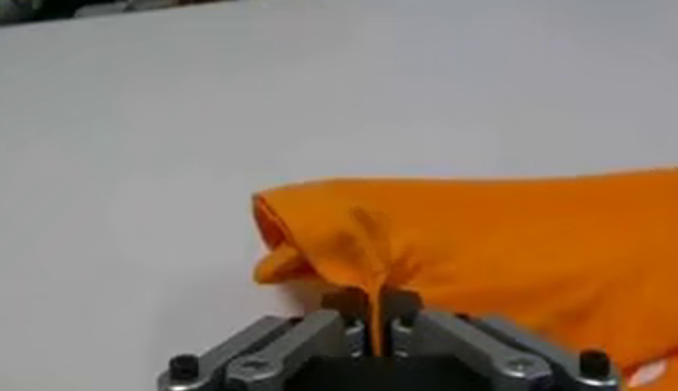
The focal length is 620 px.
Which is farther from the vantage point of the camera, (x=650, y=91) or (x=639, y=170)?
(x=650, y=91)

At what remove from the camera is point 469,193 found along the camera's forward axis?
0.290 metres

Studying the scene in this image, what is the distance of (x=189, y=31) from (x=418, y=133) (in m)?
0.279

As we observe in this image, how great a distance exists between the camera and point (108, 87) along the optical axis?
0.474 meters

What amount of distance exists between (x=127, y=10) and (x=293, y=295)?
1521mm

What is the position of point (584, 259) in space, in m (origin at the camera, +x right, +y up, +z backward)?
(0.108, -0.028, -0.275)

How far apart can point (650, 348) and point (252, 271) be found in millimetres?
174

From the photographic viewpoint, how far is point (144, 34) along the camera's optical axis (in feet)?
1.835

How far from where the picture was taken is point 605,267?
27.2cm

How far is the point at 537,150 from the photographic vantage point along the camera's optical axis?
0.355m

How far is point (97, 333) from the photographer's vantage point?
27.1cm

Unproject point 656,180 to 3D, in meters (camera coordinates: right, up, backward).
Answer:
(0.150, 0.007, -0.293)

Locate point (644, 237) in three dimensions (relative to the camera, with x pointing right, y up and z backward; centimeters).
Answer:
(13.3, -1.8, -26.9)

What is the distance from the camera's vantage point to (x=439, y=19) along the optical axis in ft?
1.732

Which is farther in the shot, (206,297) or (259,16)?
(259,16)

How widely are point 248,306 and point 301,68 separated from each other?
0.803ft

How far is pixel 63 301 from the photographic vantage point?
28.9 cm

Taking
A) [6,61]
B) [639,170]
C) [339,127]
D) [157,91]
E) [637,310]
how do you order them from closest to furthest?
[637,310] < [639,170] < [339,127] < [157,91] < [6,61]

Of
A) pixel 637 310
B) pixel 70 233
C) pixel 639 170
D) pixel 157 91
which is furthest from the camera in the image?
pixel 157 91

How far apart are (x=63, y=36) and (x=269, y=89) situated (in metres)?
0.259

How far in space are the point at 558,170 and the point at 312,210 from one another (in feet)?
0.478

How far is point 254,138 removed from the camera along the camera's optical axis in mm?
393

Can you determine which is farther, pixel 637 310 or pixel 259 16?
pixel 259 16
